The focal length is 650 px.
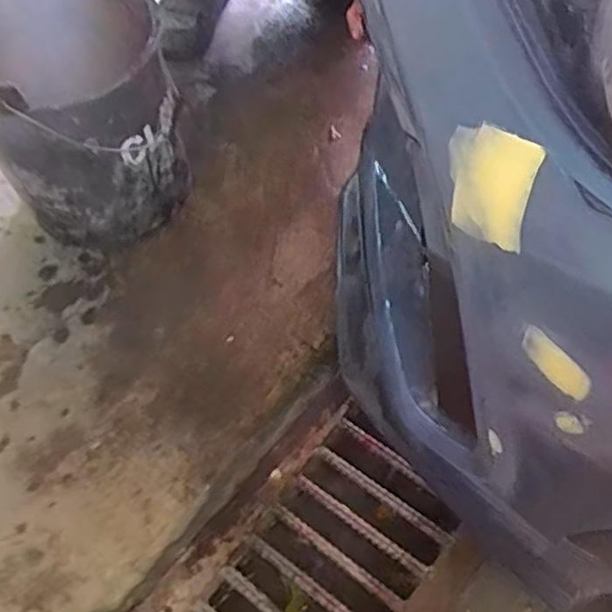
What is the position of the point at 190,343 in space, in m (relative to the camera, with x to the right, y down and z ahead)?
(-0.169, 0.056, 0.979)

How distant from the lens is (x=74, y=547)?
0.858 meters

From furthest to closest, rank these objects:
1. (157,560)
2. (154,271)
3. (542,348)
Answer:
1. (154,271)
2. (157,560)
3. (542,348)

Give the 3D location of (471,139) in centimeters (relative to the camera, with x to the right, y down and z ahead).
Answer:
(9.2, -9.3, 36.1)

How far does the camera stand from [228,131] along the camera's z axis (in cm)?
125.6

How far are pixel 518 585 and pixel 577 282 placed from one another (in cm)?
59.4

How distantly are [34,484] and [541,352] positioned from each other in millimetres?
756

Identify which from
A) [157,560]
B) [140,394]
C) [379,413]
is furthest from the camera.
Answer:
[140,394]

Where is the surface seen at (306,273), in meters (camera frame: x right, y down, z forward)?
(0.003, -0.052, 1.055)

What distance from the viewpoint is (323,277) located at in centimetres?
103.7

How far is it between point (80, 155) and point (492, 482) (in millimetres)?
697

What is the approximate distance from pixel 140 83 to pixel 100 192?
17.5 centimetres

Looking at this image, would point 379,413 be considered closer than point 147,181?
Yes

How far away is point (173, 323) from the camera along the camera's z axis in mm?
1001

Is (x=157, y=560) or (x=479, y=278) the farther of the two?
(x=157, y=560)

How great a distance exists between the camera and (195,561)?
83.1 cm

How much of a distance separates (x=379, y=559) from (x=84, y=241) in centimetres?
67.3

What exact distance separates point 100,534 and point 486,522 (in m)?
0.496

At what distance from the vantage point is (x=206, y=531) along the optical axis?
0.865m

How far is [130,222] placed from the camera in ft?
3.407

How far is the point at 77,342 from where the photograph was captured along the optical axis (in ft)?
3.293

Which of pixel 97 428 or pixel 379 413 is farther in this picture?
pixel 97 428

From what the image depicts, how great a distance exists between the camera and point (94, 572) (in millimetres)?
846
